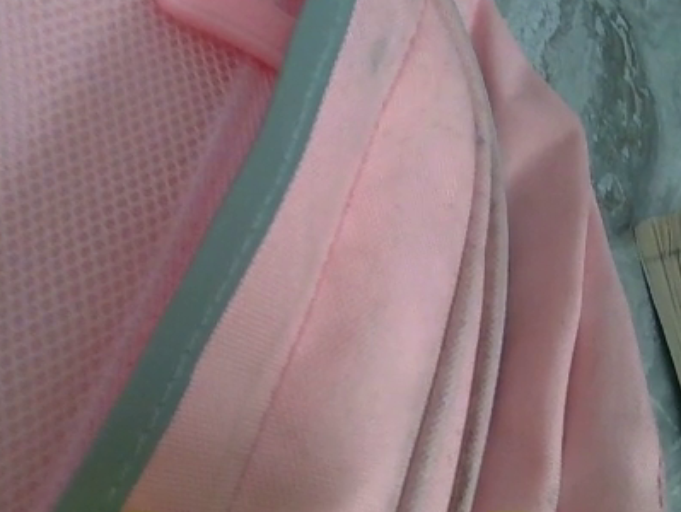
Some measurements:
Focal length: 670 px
Along the camera's viewing axis, the point at x=253, y=270 is 4.0 inches out.
The point at x=362, y=178 has a depth from the camera of 4.7 inches.
The point at x=0, y=511 and the point at x=224, y=488 are 1.2 inches apart.
Between the point at x=224, y=488 and the point at x=499, y=221, the one that lies farther from the camera is the point at x=499, y=221.
The camera's distance to the point at x=0, y=511 comes out to 3.2 inches.
When the point at x=379, y=434 and the point at x=570, y=181 are compared by distance to the camera, the closer is the point at x=379, y=434.
